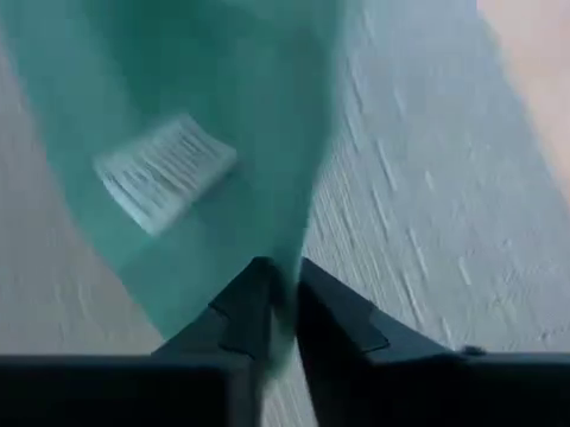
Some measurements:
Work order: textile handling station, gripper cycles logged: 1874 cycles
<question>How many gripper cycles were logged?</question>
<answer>1874 cycles</answer>
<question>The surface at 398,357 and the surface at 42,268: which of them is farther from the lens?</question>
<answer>The surface at 42,268, it's more distant.</answer>
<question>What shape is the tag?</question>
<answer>Roughly rectangular</answer>
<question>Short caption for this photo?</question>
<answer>Gripper holding green fabric</answer>
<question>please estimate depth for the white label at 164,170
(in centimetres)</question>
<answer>The depth is 23.1 cm.</answer>
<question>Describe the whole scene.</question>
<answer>A dark two-fingered gripper is at the bottom of the view, with green fabric hanging between its fingers. A white tag with lines of print is on the fabric. Behind it is a pale grey, textured surface, and the image is blurry.</answer>
